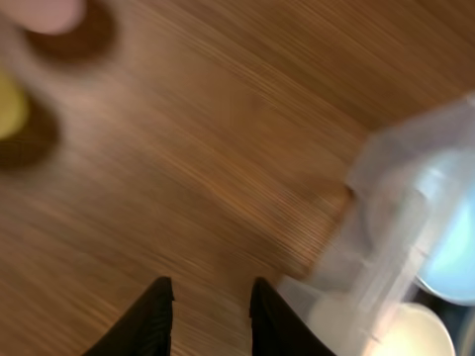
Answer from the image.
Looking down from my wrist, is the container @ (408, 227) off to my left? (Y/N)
N
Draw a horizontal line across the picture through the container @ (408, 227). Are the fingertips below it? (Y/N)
Y
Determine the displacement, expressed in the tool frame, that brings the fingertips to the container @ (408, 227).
right: 4.2in; down: 1.2in; forward: 3.0in
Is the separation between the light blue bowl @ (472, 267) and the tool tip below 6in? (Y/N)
N
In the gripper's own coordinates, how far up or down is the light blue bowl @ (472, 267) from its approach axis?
down: 4.8in
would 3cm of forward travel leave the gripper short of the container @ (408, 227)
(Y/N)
Y
